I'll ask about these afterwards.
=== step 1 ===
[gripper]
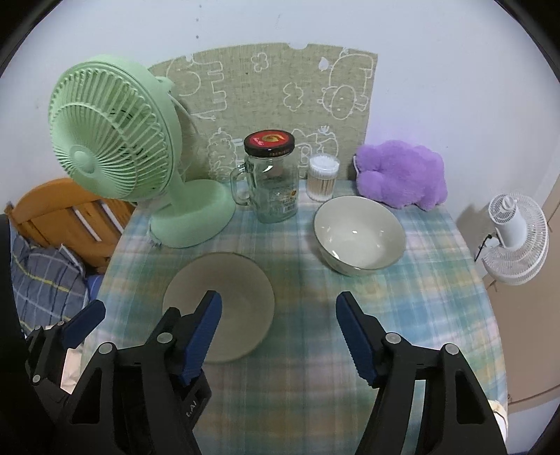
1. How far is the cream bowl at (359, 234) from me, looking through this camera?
roughly 12.1 inches
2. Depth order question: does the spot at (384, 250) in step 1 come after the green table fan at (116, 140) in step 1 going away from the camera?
yes
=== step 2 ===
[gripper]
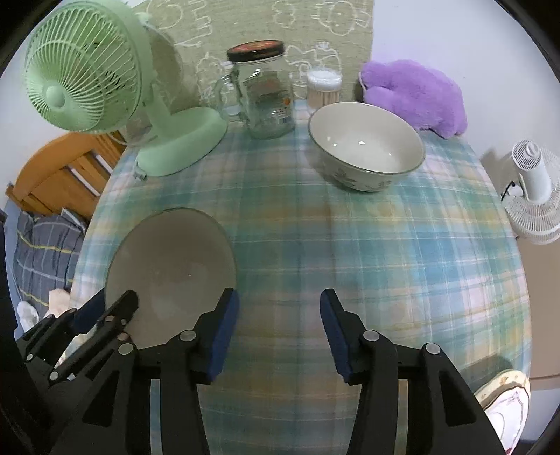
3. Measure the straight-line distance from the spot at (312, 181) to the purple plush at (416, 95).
roughly 9.6 inches
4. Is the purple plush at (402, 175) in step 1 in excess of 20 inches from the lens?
no
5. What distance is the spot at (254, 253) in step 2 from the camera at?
roughly 8.5 inches
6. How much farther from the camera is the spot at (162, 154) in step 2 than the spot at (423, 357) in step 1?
8.8 inches
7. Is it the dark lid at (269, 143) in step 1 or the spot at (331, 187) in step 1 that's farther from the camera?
the spot at (331, 187) in step 1
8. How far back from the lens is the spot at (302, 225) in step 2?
roughly 8.9 inches
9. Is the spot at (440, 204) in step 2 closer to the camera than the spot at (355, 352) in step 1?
no
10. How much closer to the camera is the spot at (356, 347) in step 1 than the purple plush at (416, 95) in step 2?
5.9 inches
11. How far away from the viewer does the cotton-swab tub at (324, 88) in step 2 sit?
roughly 9.9 inches
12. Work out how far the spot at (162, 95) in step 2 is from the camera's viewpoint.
roughly 9.5 inches
